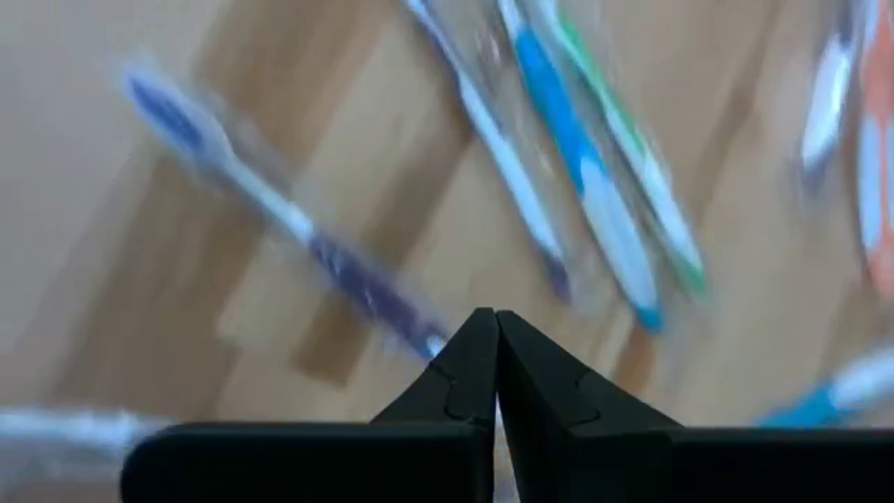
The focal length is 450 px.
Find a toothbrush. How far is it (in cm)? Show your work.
Position in the image: (606, 211)
Endpoints: (568, 170), (600, 155)
Apparent size = √((600 - 568)² + (170 - 155)²) = 35 px
Actual size ≈ 1.4 cm
Depth = focal length · actual size / apparent size = 450 · 1.4 / 35 = 18.0 cm
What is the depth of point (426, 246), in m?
0.153
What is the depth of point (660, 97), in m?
0.180
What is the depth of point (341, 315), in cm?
14.5
